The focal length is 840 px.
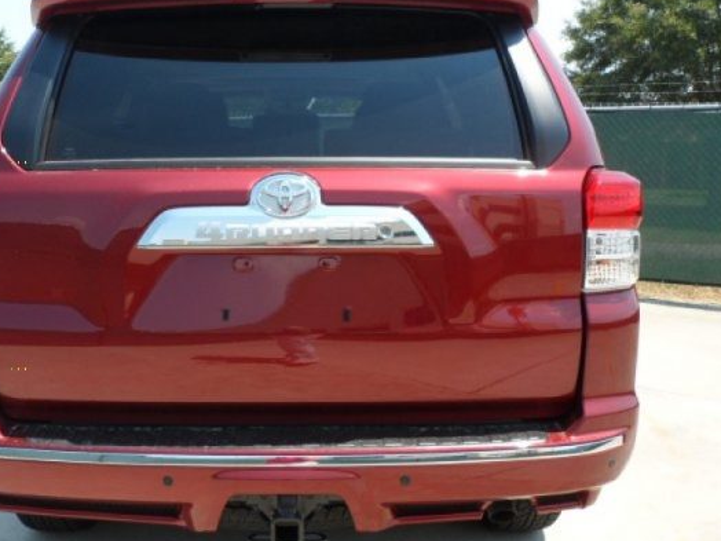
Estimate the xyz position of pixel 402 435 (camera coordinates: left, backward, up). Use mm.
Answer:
(-107, -2171, -426)

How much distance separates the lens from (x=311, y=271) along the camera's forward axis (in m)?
2.11

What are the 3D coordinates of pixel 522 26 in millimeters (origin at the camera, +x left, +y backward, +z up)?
(-460, -2493, 699)

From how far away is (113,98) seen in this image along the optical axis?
2325 millimetres

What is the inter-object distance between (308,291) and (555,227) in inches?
25.8

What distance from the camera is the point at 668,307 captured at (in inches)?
327

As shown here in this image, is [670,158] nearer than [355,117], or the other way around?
[355,117]

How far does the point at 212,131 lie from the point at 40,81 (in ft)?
1.68

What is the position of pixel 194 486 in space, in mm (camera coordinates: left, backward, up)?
(413, -2052, -538)

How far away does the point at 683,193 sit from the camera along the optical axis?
9.02 meters

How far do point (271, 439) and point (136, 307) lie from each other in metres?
0.48

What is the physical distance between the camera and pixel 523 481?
2159mm

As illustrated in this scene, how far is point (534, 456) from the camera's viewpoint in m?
2.14

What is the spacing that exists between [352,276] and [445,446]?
0.48 meters

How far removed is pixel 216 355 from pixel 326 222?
17.3 inches

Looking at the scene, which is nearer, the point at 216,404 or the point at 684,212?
the point at 216,404

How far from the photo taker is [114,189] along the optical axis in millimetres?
2109

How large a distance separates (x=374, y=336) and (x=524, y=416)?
47 cm

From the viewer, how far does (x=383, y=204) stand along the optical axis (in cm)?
213

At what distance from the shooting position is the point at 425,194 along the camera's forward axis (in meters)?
2.15
